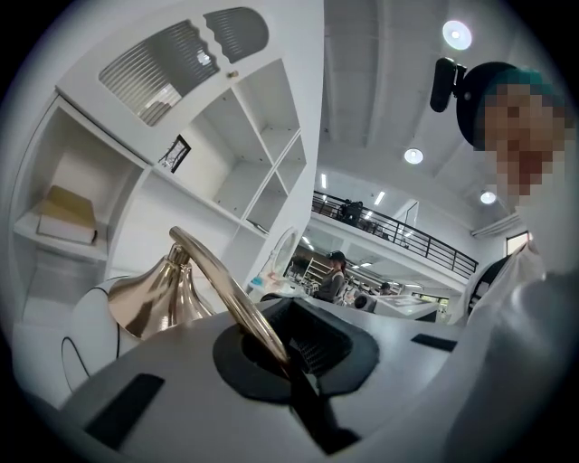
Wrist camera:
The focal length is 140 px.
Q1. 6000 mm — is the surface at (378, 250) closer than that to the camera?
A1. Yes.

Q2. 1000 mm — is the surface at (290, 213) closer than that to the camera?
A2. No.

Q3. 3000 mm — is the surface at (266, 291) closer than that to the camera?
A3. Yes.

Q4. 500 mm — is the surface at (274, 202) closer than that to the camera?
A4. No.

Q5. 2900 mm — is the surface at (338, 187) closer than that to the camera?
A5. No.

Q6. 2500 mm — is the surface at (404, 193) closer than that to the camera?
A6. No.

